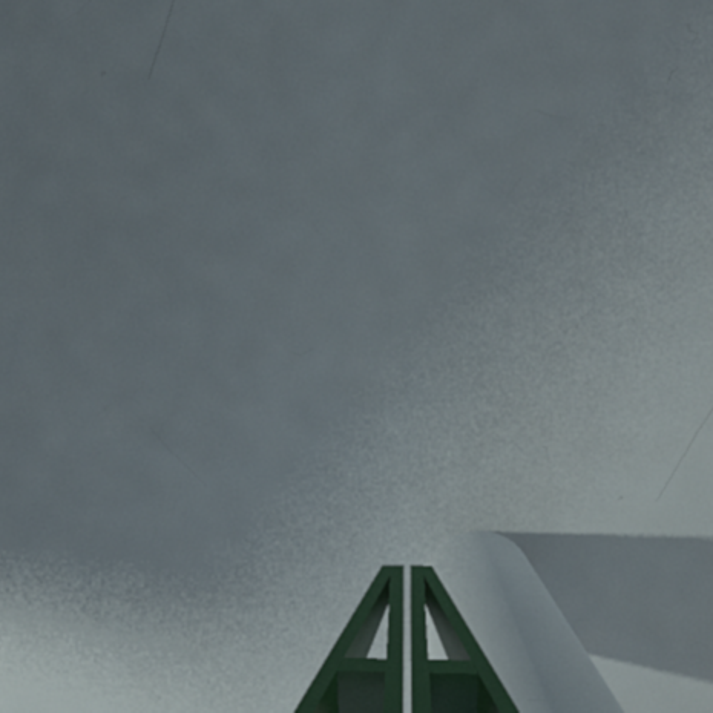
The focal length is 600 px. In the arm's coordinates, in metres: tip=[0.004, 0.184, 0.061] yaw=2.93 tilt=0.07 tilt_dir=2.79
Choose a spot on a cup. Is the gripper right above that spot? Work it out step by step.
Cup: at (517, 626)
Going straight down, the gripper lands at: (383, 353)
Error right in the picture ≈ 0.043 m
Error up in the picture ≈ -0.078 m
Picture right, in the arm's axes = (cos(yaw), sin(yaw)) = (cos(2.93), sin(2.93)) = (-0.978, 0.210)
Picture up, in the arm's axes = (-sin(yaw), cos(yaw)) = (-0.210, -0.978)
Move = error right × picture right + error up × picture up = 0.043 × (-0.978, 0.210) + (-0.078) × (-0.210, -0.978) = (-0.026, 0.085) m
Goal = tip + move = (0.004, 0.184) + (-0.026, 0.085) = (-0.022, 0.269) m
Length of the move = √((-0.026)² + 0.085²) = 0.089 m
Lined up (within 0.02 m)? 0.089 ≥ 0.02, so no
